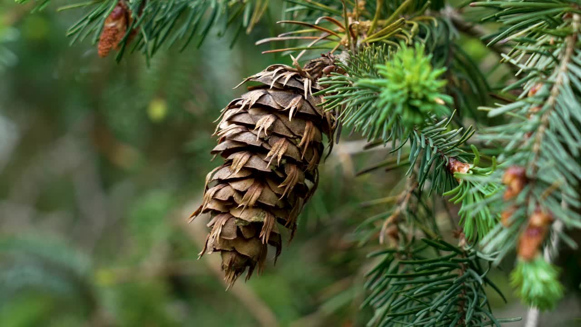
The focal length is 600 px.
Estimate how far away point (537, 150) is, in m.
0.166
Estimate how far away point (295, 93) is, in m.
0.217
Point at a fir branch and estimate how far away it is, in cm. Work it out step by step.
Location: (429, 287)
Edge pixels: (367, 281), (518, 319)
Apparent size = √((518 − 367)² + (319 − 281)²) = 156 px
Real size ≈ 5.9 cm
Depth = focal length × real size ÷ apparent size = 600 × 5.9 ÷ 156 = 22.7 cm
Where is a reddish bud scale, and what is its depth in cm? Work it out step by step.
Location: (534, 235)
Edge pixels: (523, 259), (544, 212)
Apparent size = √((544 − 523)² + (259 − 212)²) = 51 px
Real size ≈ 1.4 cm
Depth = focal length × real size ÷ apparent size = 600 × 1.4 ÷ 51 = 16.5 cm
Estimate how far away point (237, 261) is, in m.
0.210
